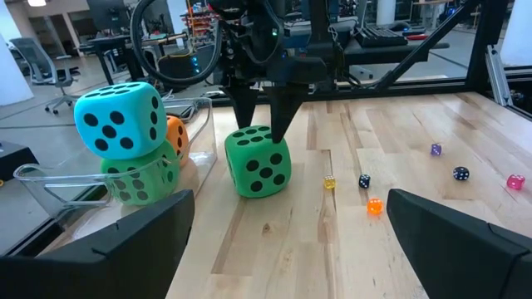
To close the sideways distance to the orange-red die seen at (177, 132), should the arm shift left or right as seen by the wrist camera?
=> left
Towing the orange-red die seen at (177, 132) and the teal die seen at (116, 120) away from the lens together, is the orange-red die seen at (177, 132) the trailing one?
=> no
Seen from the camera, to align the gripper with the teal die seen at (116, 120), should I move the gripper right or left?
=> left
